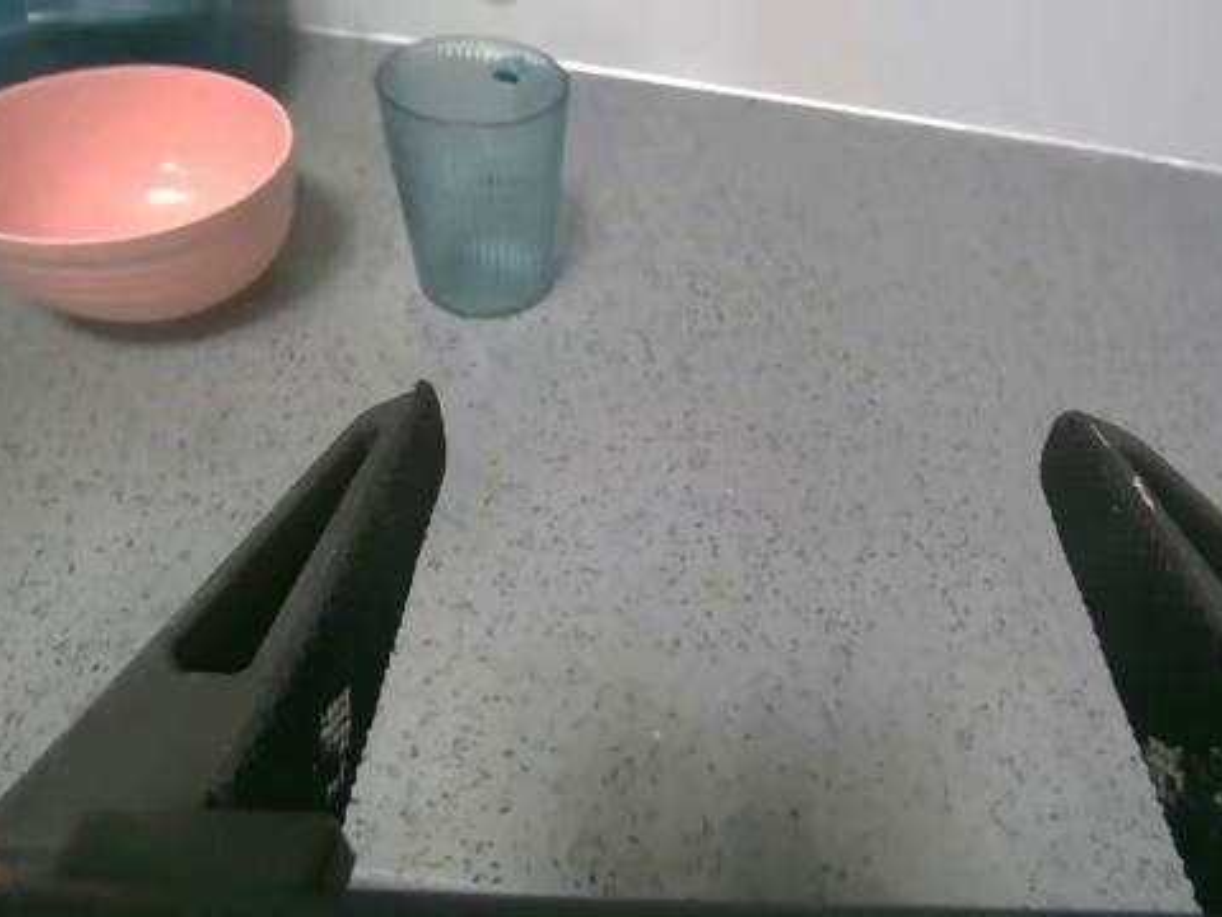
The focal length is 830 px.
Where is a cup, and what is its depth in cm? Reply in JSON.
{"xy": [472, 174], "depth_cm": 35.5}
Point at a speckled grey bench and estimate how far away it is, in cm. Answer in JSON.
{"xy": [887, 510], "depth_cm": 36.9}
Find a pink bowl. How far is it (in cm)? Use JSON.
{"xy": [103, 187], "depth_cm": 40.9}
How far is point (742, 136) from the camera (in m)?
0.576
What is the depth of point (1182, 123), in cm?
60.5
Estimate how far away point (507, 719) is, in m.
0.288
